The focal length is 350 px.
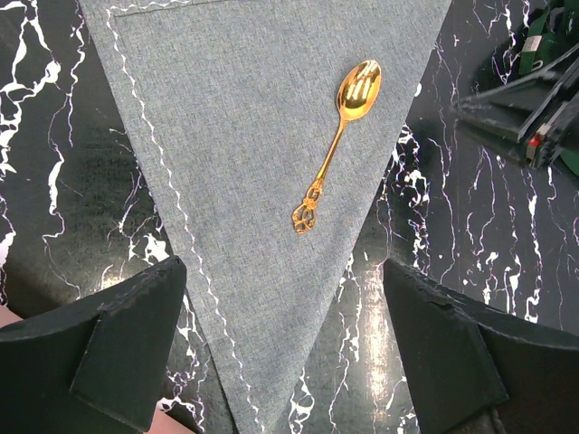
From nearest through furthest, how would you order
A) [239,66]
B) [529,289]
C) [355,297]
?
1. [239,66]
2. [355,297]
3. [529,289]

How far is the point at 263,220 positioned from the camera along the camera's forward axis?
366mm

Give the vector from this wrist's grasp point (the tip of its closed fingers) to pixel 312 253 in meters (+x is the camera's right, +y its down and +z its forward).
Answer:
(0.025, 0.016, 0.229)

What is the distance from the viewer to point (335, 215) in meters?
0.388

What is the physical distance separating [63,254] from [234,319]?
0.547ft

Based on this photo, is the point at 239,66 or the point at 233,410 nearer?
the point at 233,410

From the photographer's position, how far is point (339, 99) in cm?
39.1

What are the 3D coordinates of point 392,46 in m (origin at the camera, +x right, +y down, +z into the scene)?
(0.123, -0.212, 0.426)

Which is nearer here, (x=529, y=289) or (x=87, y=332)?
(x=87, y=332)

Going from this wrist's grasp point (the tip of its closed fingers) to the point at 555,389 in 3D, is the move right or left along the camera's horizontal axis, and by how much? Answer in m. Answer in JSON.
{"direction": "right", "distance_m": 0.043}

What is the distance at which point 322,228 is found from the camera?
0.383m

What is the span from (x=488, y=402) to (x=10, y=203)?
0.369 meters

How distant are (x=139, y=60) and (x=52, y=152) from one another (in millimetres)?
118

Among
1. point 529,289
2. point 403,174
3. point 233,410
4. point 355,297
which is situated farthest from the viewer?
point 529,289

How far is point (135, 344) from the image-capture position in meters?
0.100

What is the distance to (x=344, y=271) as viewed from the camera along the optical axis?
38.9 cm

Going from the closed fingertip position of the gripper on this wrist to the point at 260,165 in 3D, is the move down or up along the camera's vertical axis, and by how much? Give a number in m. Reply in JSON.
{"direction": "up", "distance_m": 0.076}

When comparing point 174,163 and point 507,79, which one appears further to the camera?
point 507,79

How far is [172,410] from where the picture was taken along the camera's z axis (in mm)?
330

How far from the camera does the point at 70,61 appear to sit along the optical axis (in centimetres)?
32.2

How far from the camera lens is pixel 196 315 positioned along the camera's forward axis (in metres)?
0.341

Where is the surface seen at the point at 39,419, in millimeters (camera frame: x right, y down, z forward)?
(-48, 38, 66)

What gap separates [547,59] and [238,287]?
1.627 feet

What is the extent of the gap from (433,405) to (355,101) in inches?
13.50

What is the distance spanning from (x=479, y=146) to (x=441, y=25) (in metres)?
0.164

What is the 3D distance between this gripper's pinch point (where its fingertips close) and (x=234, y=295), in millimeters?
218

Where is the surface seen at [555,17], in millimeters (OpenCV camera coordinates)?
(366, -281, 485)
